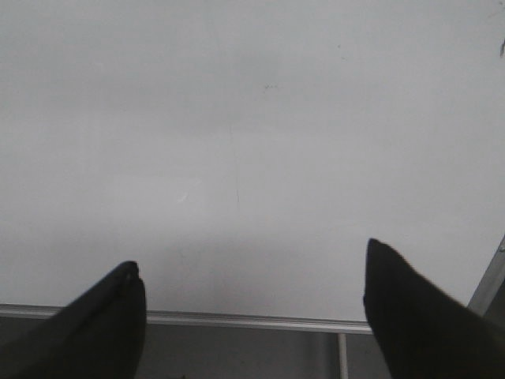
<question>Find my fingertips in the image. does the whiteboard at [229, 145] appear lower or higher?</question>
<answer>In the image, the whiteboard at [229, 145] appears higher than the fingertips.</answer>
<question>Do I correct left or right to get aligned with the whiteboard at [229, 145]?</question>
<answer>The answer is left.</answer>
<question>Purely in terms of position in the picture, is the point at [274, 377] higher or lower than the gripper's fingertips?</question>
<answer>In the picture, the point at [274, 377] appears lower than the gripper's fingertips.</answer>
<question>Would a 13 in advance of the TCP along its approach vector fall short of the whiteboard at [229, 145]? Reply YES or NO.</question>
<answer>NO</answer>
